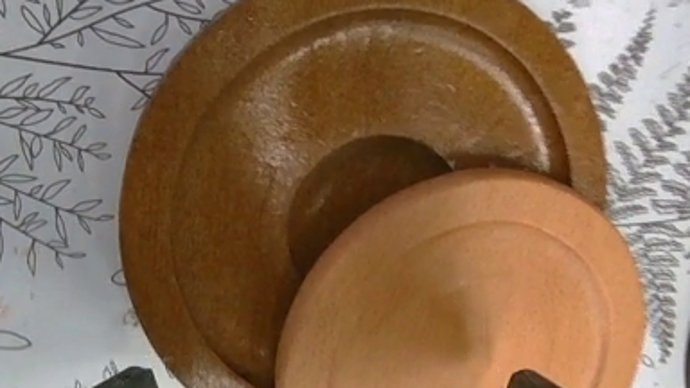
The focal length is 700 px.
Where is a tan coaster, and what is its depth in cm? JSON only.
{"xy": [482, 275], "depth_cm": 15.5}
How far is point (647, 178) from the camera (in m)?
0.177
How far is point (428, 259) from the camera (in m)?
0.149
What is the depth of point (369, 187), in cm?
15.1
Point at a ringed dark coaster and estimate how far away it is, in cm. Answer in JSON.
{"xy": [363, 78], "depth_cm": 14.1}
